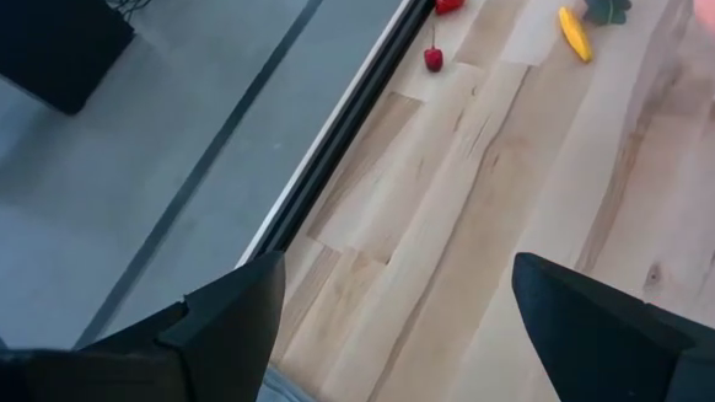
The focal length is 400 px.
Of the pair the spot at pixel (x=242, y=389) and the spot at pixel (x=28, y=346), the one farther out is the spot at pixel (x=28, y=346).
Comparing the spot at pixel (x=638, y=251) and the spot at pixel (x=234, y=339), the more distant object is the spot at pixel (x=638, y=251).
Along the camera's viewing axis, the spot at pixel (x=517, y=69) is 37.7 centimetres out.
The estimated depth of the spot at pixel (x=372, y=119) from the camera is 41.1 centimetres.
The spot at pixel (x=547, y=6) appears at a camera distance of 39.4 centimetres.
